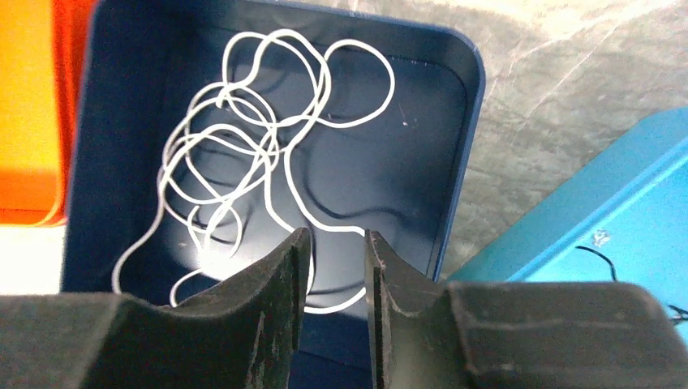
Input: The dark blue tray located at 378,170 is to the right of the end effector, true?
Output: Yes
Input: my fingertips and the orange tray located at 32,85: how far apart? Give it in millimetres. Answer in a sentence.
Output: The orange tray located at 32,85 lies roughly 248 millimetres from the fingertips.
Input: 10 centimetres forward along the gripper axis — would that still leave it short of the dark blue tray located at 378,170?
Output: No
